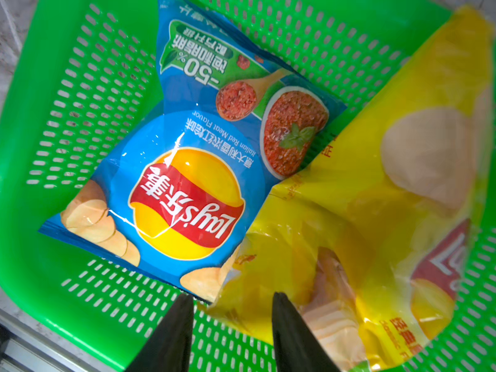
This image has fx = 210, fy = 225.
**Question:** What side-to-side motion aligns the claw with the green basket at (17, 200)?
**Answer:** Left 15.3 cm.

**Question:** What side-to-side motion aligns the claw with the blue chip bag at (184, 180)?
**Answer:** Left 3.3 cm.

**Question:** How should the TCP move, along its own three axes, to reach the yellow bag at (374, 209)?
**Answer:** Right 8.1 cm, up 2.3 cm and forward 4.0 cm.

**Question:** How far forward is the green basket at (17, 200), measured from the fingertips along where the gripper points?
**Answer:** 6.3 cm.

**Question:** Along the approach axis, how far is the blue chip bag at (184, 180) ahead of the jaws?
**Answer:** 6.1 cm.

